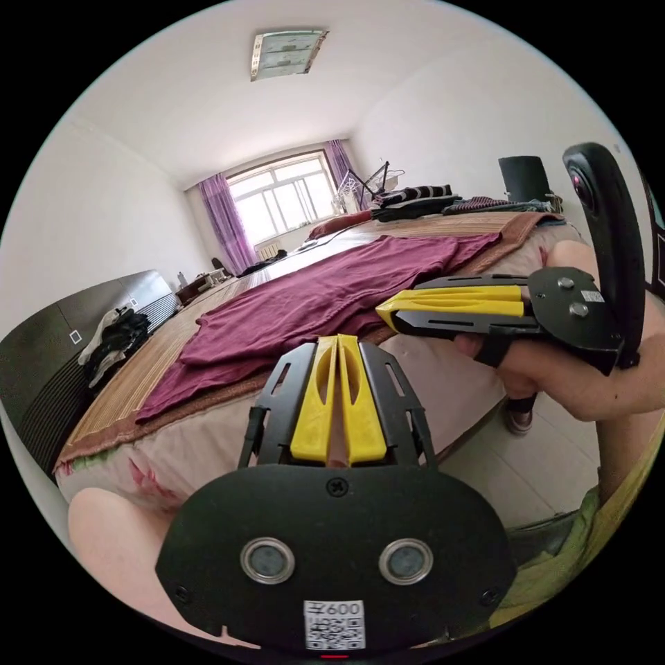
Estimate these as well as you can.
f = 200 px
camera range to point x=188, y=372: 353 millimetres
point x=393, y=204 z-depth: 1095 millimetres
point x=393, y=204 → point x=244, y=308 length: 1165 millimetres
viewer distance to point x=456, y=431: 276 millimetres
